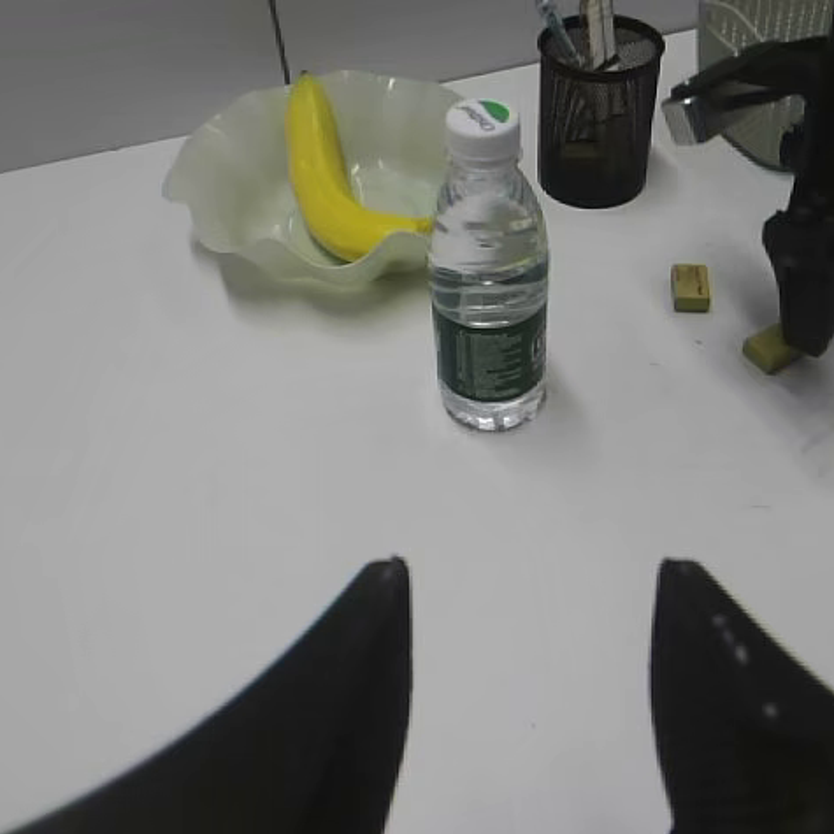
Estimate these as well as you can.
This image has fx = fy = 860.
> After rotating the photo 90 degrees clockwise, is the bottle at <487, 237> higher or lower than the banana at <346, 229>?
lower
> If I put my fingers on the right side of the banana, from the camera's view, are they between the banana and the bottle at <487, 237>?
yes
